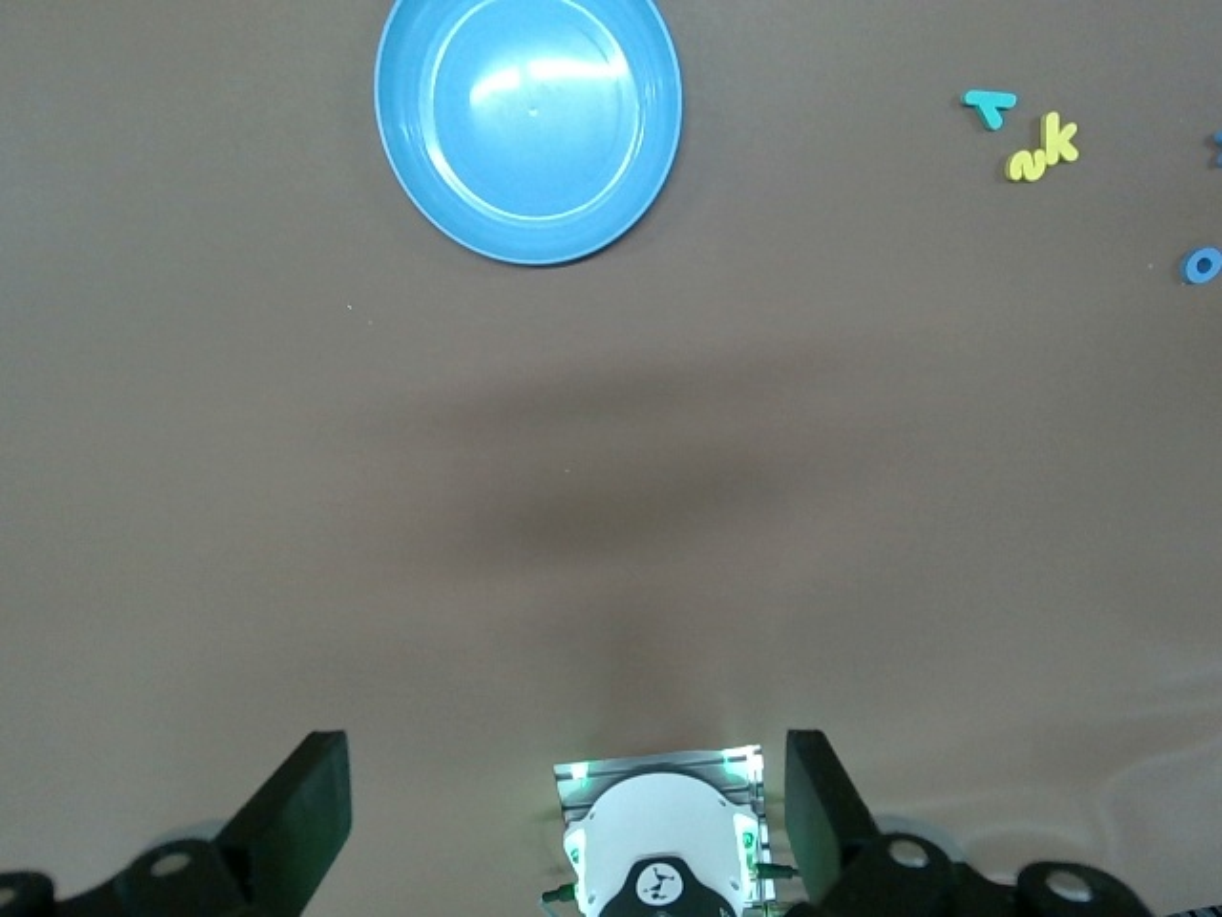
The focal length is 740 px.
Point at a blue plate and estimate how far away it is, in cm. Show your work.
Position in the image: (531, 113)
Endpoints: (380, 132), (678, 132)
Span in the image = 678 - 380 = 298 px
Physical span ≈ 19.4 cm
Distance = focal length × physical span / span in the image = 740 × 19.4 / 298 = 48.2 cm
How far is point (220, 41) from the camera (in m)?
0.48
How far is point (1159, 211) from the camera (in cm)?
52.2
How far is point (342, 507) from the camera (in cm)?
59.1
